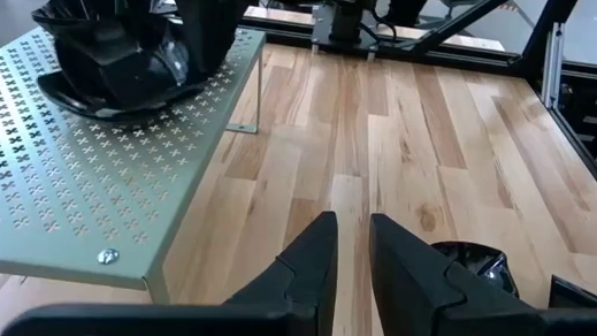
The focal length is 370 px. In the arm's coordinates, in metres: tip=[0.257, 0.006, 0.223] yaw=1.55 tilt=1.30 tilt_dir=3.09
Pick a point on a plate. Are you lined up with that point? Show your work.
Plate: at (67, 96)
Going straight down, the gripper lands: below the image
Error right in the image ≈ -0.179 m
Error up in the image ≈ 0.150 m
Image right, in the arm's axes = (cos(yaw), sin(yaw)) = (cos(1.55), sin(1.55)) = (0.021, 1.000)
Image up, in the arm's axes = (-sin(yaw), cos(yaw)) = (-1.000, 0.021)
Move = error right * image right + error up * image up = -0.179 * (0.021, 1.000) + 0.150 * (-1.000, 0.021) = (-0.154, -0.176) m
Target = tip + move = (0.257, 0.006) + (-0.154, -0.176) = (0.103, -0.170) m
Distance to move = sqrt((-0.154)^2 + (-0.176)^2) = 0.234 m
Lined up (within 0.02 m)? 0.234 >= 0.02, so no
